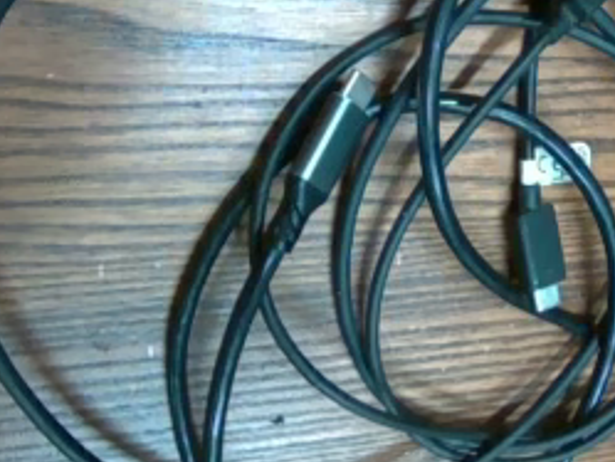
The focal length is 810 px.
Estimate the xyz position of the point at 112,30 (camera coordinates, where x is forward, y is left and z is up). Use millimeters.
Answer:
(178, 40, 42)

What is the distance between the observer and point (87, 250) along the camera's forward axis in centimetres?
18.7

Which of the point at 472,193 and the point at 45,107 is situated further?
the point at 472,193

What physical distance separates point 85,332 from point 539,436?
12.7 cm

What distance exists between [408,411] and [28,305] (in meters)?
0.10

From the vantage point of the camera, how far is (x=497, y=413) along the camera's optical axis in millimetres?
223

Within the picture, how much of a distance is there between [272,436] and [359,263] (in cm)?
5.1

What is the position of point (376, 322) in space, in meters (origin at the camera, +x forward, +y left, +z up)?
(0.201, -0.018, -0.023)

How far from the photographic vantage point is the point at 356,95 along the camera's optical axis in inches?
7.38

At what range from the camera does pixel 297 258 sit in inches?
7.83

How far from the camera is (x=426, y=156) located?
0.604 feet

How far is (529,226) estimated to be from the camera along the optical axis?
201mm

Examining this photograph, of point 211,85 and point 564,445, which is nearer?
point 211,85

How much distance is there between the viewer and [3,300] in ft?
0.61

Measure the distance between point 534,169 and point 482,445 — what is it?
79mm

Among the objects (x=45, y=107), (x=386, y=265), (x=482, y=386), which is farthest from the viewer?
(x=482, y=386)

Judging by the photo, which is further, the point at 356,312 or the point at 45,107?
the point at 356,312

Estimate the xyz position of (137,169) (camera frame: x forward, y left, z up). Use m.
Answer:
(0.186, 0.037, 0.013)

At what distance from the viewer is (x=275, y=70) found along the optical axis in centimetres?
18.7

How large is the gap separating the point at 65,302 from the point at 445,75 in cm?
10.4

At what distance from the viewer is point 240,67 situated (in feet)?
0.61

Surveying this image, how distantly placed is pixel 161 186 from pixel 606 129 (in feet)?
0.38

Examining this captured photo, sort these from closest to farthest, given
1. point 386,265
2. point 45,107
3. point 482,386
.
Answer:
point 45,107 < point 386,265 < point 482,386
